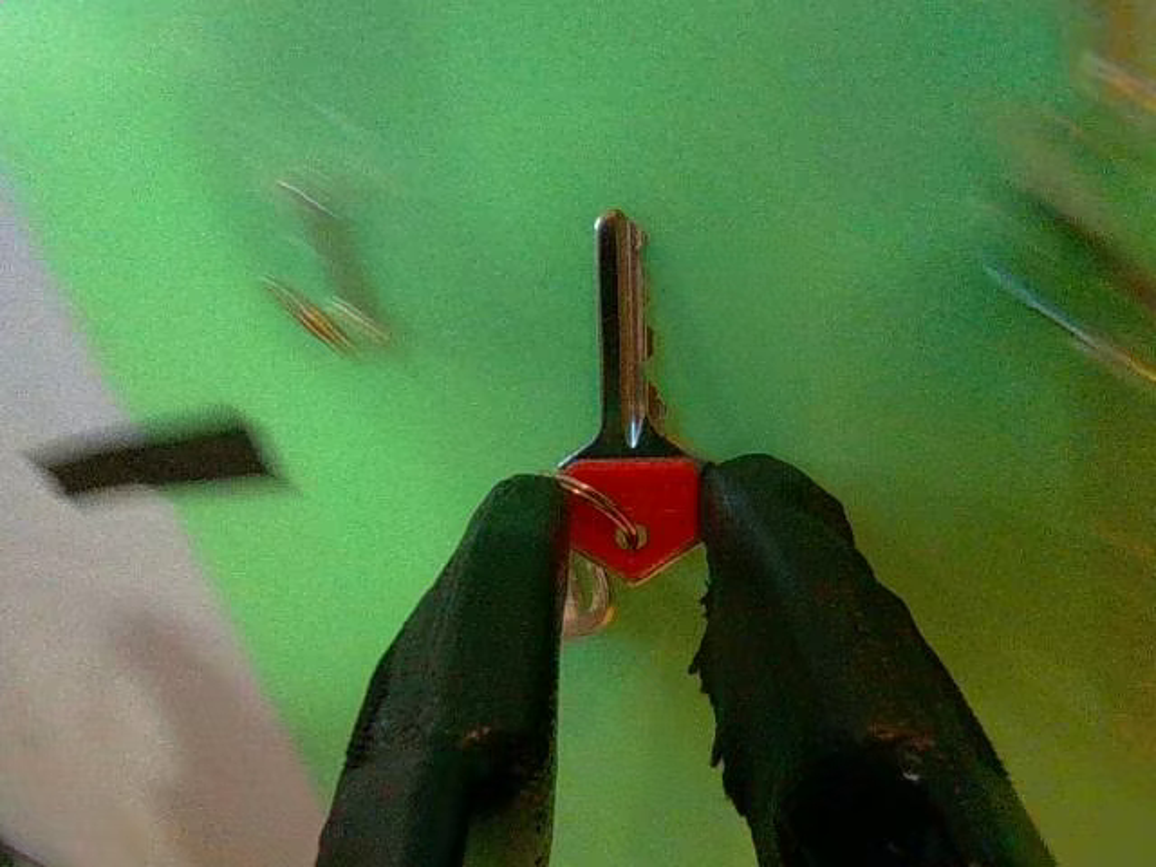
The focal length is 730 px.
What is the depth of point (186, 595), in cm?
18.9
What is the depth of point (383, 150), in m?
0.103
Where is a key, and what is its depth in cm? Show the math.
Position in the image: (636, 483)
Endpoints: (596, 235), (646, 578)
Apparent size = √((646 - 596)² + (578 - 235)²) = 347 px
Real size ≈ 4.9 cm
Distance = focal length × real size / apparent size = 730 × 4.9 / 347 = 10.3 cm
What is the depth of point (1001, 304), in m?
0.078
